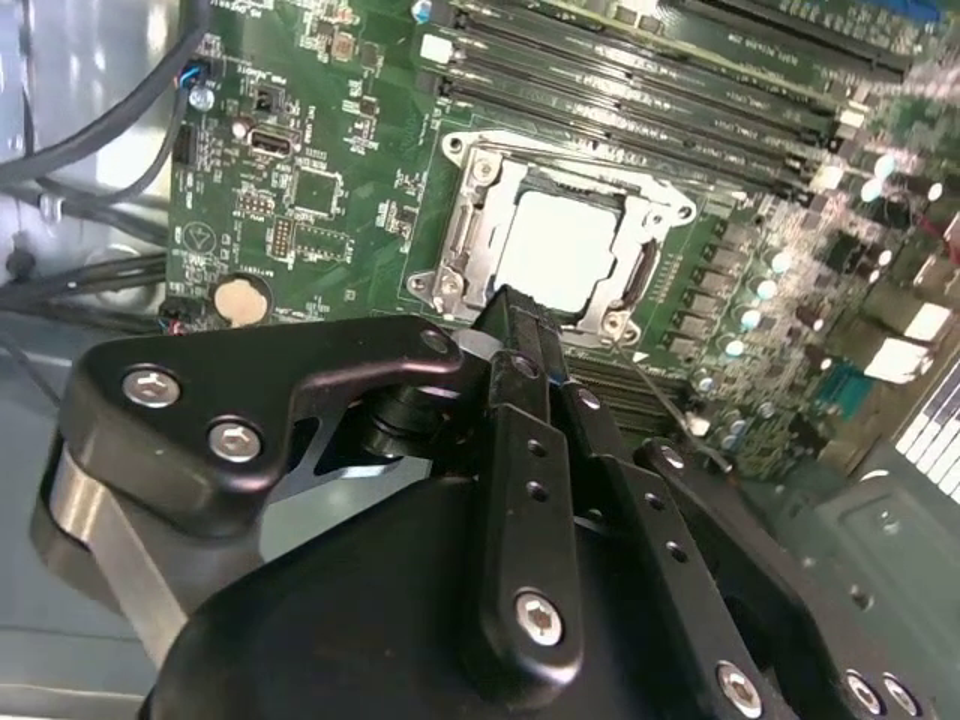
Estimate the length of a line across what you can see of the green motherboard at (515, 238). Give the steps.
Real size ~ 30.4 cm
Edges: (171, 238), (938, 238)
Apparent size = 938 - 171 = 767 px
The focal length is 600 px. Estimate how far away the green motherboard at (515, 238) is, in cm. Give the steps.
Depth = focal length * real size / apparent size = 600 * 30.4 / 767 = 23.8 cm
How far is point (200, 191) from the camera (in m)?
0.219
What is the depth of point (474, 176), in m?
0.217
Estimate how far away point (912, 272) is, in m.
0.243
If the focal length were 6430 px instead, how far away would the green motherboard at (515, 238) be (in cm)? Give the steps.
Depth = focal length * real size / apparent size = 6430 * 30.4 / 767 = 254.9 cm
